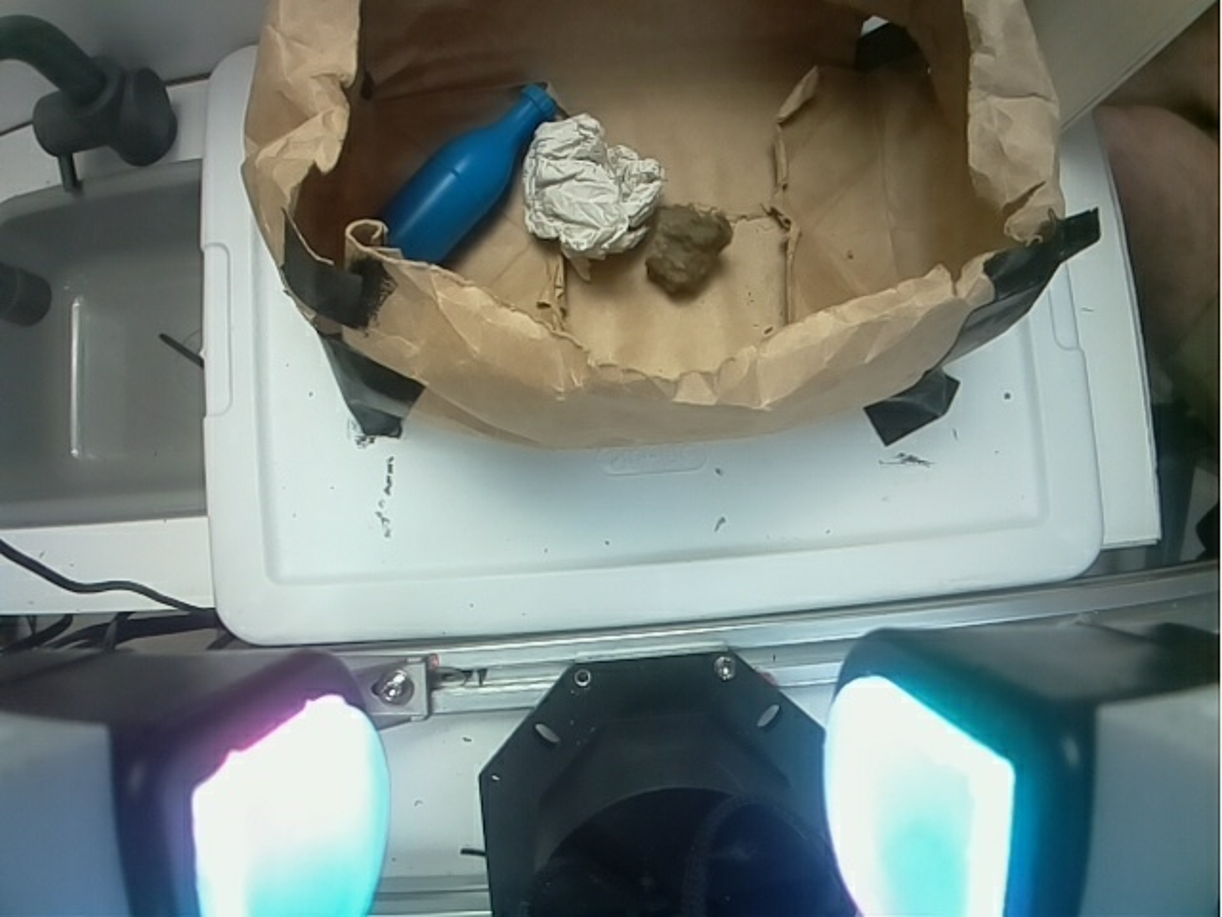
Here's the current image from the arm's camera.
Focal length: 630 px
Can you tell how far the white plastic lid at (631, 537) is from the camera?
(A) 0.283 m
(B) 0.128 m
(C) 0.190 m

A

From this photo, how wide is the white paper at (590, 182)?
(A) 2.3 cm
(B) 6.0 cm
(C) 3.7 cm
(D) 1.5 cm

B

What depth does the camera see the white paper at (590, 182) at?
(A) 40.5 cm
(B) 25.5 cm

B

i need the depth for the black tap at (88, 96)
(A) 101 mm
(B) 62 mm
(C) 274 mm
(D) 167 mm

C

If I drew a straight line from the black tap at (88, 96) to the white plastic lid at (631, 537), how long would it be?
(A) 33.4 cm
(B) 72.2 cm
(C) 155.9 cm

A

